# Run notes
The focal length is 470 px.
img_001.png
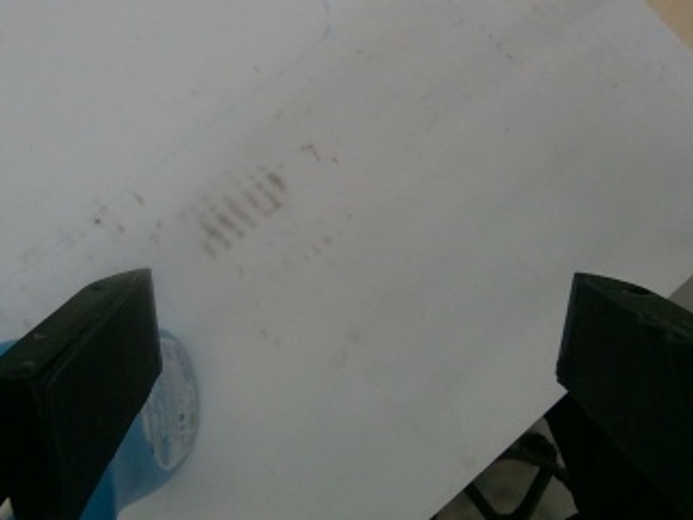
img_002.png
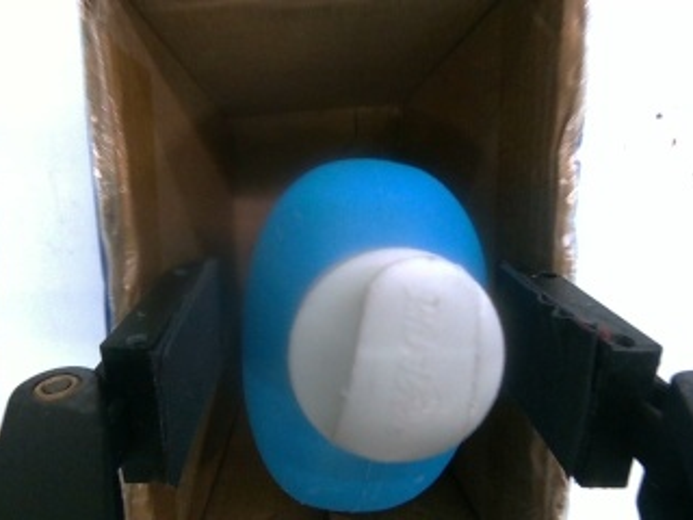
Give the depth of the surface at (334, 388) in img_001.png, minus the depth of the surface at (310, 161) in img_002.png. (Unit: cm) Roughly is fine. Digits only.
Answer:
6
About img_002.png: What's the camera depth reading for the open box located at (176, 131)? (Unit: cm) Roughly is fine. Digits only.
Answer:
14
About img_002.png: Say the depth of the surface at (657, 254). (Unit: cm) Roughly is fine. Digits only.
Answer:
28
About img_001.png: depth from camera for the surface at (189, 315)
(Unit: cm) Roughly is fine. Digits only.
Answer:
31
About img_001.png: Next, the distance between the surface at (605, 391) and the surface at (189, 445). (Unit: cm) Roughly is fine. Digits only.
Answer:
27
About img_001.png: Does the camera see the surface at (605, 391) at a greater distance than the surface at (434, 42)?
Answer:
Nope.
